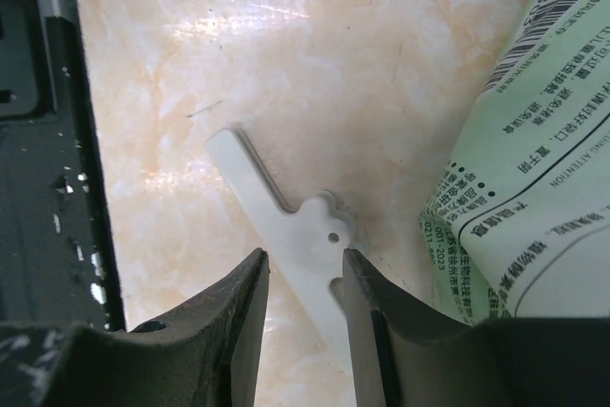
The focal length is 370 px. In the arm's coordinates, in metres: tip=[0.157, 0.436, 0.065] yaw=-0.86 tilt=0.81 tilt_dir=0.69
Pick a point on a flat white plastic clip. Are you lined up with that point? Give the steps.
Flat white plastic clip: at (296, 230)
Where the gripper would land if lowered vertically: (306, 241)
Error right in the image ≈ -0.005 m
Error up in the image ≈ 0.006 m
Image right, in the arm's axes = (cos(yaw), sin(yaw)) = (cos(-0.86), sin(-0.86)) = (0.652, -0.758)
Image up, in the arm's axes = (-sin(yaw), cos(yaw)) = (0.758, 0.652)
Move = error right * image right + error up * image up = -0.005 * (0.652, -0.758) + 0.006 * (0.758, 0.652) = (0.001, 0.008) m
Goal = tip + move = (0.157, 0.436) + (0.001, 0.008) = (0.158, 0.444) m
Distance to move = sqrt(0.001^2 + 0.008^2) = 0.008 m
Lined up (within 0.02 m)? 0.008 < 0.02, so yes
